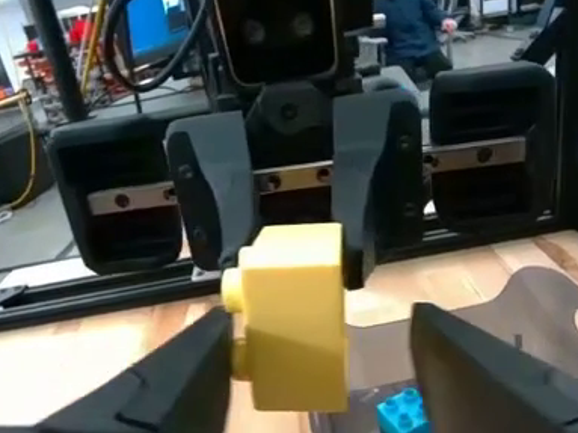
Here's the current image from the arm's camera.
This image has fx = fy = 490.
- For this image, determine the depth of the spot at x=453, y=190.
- about 19.6 cm
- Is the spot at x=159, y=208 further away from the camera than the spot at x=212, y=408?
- yes
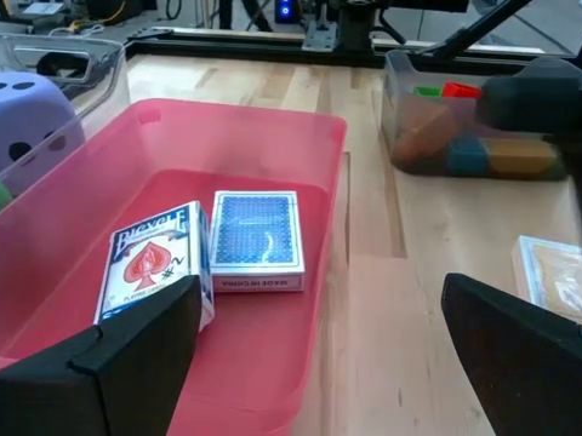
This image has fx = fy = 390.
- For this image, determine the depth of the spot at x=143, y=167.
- about 36.3 cm
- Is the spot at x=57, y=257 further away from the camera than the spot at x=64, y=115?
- no
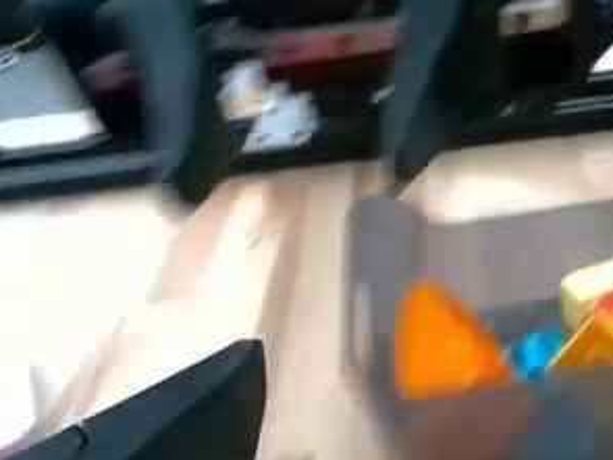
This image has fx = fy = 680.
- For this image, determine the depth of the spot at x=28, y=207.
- about 59.2 cm
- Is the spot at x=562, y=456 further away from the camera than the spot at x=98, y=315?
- no
